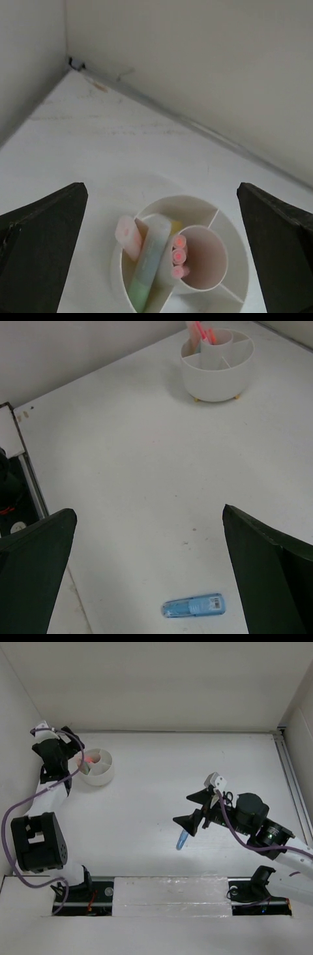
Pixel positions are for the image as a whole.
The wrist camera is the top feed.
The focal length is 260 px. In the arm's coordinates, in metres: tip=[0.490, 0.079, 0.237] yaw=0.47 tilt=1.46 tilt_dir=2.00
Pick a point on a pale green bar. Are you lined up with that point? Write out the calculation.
Pale green bar: pixel (147, 264)
Going straight down, the gripper lands at: (124, 235)
Offset right in the image ≈ 0.031 m
Offset up in the image ≈ -0.018 m
Image right, in the arm's axes = (cos(yaw), sin(yaw)) = (cos(0.47), sin(0.47)) = (0.892, 0.453)
Image up, in the arm's axes = (-sin(yaw), cos(yaw)) = (-0.453, 0.892)
Move = offset right * image right + offset up * image up = 0.031 * (0.892, 0.453) + (-0.018) * (-0.453, 0.892) = (0.036, -0.002) m
Target = tip + move = (0.490, 0.079) + (0.036, -0.002) = (0.526, 0.077) m
Length of the move = sqrt(0.036^2 + (-0.002)^2) = 0.036 m
Lined up (within 0.02 m)? 0.036 >= 0.02, so no
